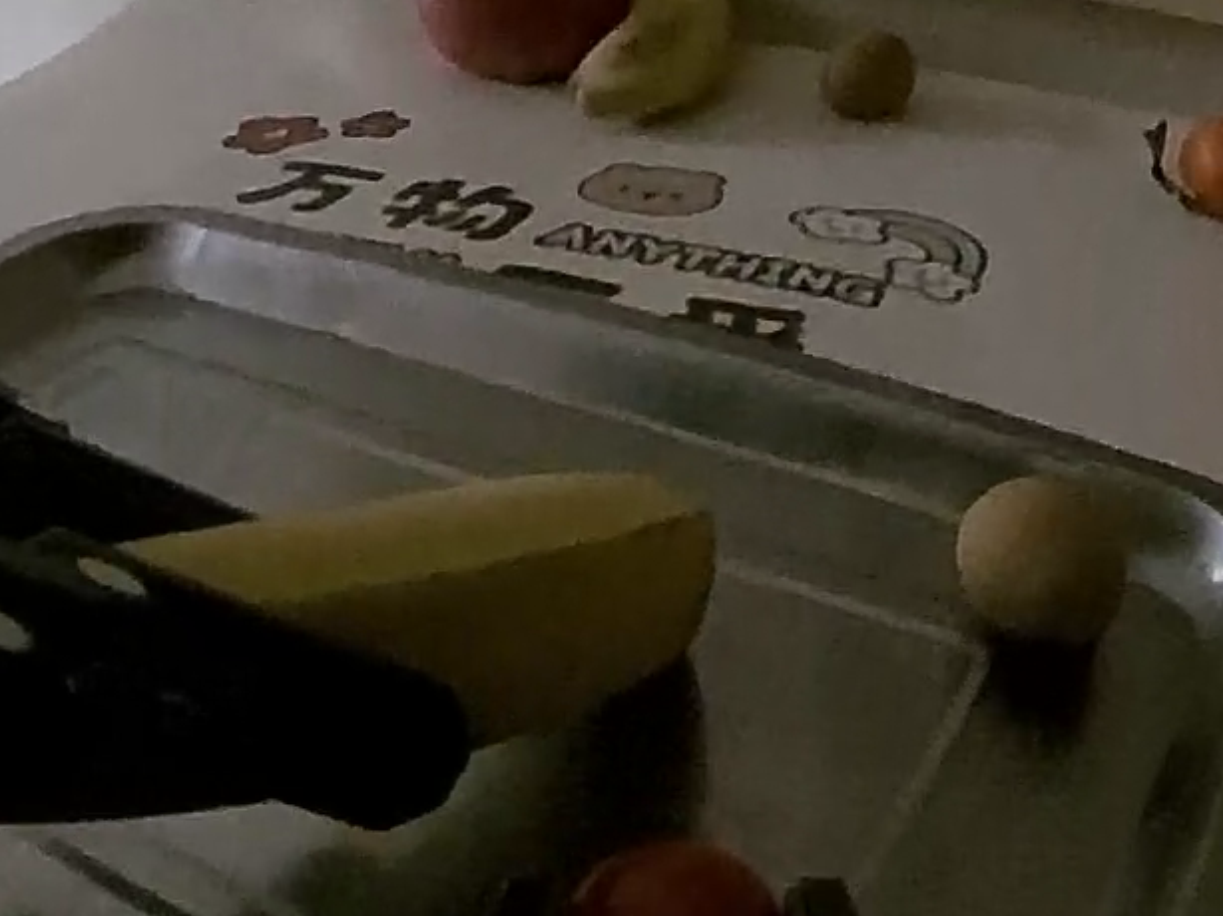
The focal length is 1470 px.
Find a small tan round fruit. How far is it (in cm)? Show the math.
Position in the image: (1034, 550)
Edge pixels: (957, 560), (1128, 560)
Apparent size = 1128 − 957 = 171 px
Real size ≈ 2.9 cm
Distance from the camera = focal length × real size ÷ apparent size = 1470 × 2.9 ÷ 171 = 24.9 cm
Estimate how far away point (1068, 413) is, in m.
0.305
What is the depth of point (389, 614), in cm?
16.5
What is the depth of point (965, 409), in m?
0.274
